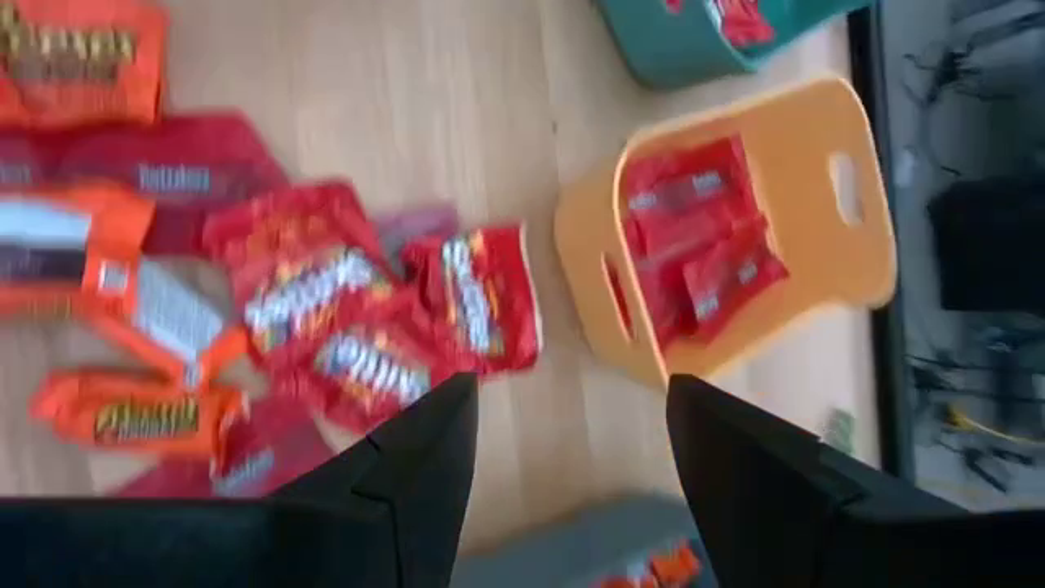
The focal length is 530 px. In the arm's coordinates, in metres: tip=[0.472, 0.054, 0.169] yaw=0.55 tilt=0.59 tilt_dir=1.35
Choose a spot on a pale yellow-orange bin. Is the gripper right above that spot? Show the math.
Pale yellow-orange bin: at (804, 124)
Going straight down, the gripper lands at: (407, 350)
Gap right in the picture ≈ 0.246 m
Gap up in the picture ≈ 0.140 m
Picture right, in the arm's axes = (cos(yaw), sin(yaw)) = (cos(0.55), sin(0.55)) = (0.853, 0.523)
Picture up, in the arm's axes = (-sin(yaw), cos(yaw)) = (-0.523, 0.853)
Move = gap right · picture right + gap up · picture up = 0.246 · (0.853, 0.523) + 0.140 · (-0.523, 0.853) = (0.137, 0.248) m
Goal = tip + move = (0.472, 0.054) + (0.137, 0.248) = (0.609, 0.302) m
Length of the move = √(0.137² + 0.248²) = 0.283 m
Lined up (within 0.02 m)? 0.283 ≥ 0.02, so no
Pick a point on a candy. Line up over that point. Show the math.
Candy: at (106, 409)
Going straight down, the gripper lands at: (407, 350)
Gap right in the picture ≈ -0.115 m
Gap up in the picture ≈ -0.020 m
Picture right, in the arm's axes = (cos(yaw), sin(yaw)) = (cos(0.55), sin(0.55)) = (0.853, 0.523)
Picture up, in the arm's axes = (-sin(yaw), cos(yaw)) = (-0.523, 0.853)
Move = gap right · picture right + gap up · picture up = -0.115 · (0.853, 0.523) + (-0.020) · (-0.523, 0.853) = (-0.088, -0.077) m
Goal = tip + move = (0.472, 0.054) + (-0.088, -0.077) = (0.384, -0.023) m
Length of the move = √((-0.088)² + (-0.077)²) = 0.117 m
Lined up already (within 0.02 m)? 0.117 ≥ 0.02, so no
